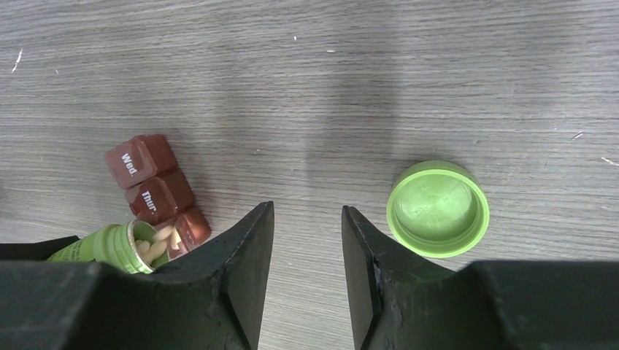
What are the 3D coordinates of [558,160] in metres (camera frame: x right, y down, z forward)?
(0.118, -0.008, 0.150)

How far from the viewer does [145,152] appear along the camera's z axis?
0.671ft

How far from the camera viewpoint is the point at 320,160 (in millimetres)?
190

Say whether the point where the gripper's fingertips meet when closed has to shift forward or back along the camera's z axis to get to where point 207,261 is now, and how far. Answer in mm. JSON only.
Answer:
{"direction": "back", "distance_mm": 69}

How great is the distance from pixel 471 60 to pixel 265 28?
109 millimetres

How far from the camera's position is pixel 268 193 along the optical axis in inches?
8.23

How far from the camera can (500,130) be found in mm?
154

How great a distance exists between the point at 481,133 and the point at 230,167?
0.151m

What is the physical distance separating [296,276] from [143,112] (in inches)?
6.26

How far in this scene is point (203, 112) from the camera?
20.7 centimetres

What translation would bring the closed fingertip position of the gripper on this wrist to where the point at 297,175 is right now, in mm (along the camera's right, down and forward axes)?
(-6, -17, 48)

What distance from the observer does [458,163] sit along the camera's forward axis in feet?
0.542

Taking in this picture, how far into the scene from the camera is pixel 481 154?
0.160m

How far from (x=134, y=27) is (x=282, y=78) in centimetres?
10.9

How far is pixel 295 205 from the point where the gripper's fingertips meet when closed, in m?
0.056

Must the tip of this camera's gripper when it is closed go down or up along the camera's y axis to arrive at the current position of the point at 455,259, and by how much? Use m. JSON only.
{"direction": "down", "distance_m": 0.031}

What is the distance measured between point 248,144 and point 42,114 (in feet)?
0.627

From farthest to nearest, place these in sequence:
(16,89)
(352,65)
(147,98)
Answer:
(16,89) > (147,98) > (352,65)

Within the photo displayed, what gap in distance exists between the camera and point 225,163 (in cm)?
21.3

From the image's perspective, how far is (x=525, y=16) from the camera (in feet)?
0.453

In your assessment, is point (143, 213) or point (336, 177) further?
point (143, 213)

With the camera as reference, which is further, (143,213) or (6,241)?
(6,241)

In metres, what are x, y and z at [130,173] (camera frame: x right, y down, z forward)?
(-0.123, -0.002, 0.213)

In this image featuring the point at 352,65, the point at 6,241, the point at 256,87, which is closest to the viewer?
the point at 352,65

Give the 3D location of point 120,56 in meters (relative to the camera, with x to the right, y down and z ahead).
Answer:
(-0.132, -0.082, 0.215)

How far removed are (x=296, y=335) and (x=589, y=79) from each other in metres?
0.234

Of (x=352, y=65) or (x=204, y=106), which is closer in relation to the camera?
(x=352, y=65)
